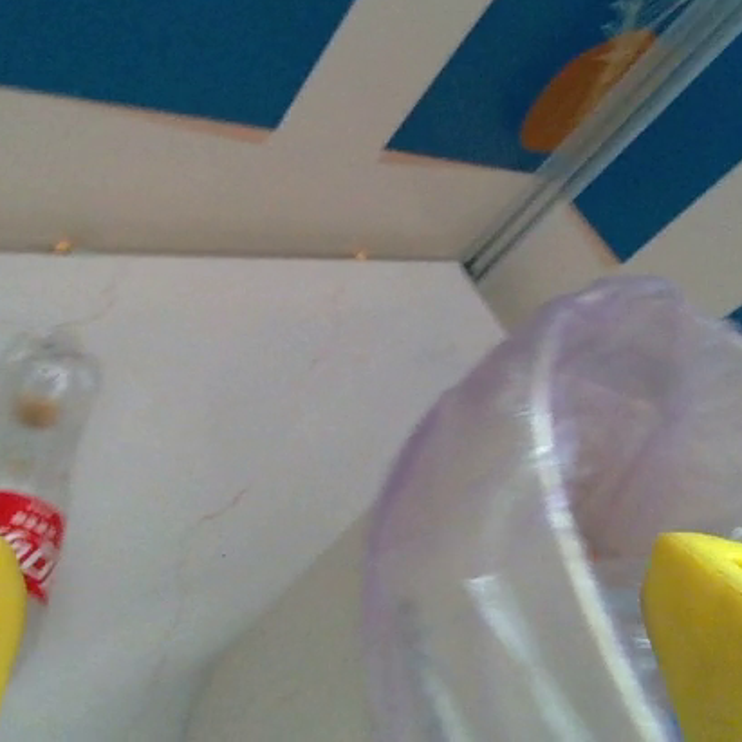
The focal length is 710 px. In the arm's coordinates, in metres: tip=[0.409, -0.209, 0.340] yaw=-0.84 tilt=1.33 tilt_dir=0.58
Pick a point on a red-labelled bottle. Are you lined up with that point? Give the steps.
Red-labelled bottle: at (15, 508)
Where the gripper would land if lowered vertically: below the picture
Error right in the picture ≈ -0.025 m
Error up in the picture ≈ 0.145 m
Picture right, in the arm's axes = (cos(yaw), sin(yaw)) = (cos(-0.84), sin(-0.84)) = (0.667, -0.745)
Picture up, in the arm's axes = (-sin(yaw), cos(yaw)) = (0.745, 0.667)
Move = error right * picture right + error up * picture up = -0.025 * (0.667, -0.745) + 0.145 * (0.745, 0.667) = (0.091, 0.115) m
New position = tip + move = (0.409, -0.209) + (0.091, 0.115) = (0.500, -0.094) m
Distance to move = sqrt(0.091^2 + 0.115^2) = 0.147 m
Lined up (within 0.02 m)? 0.147 >= 0.02, so no
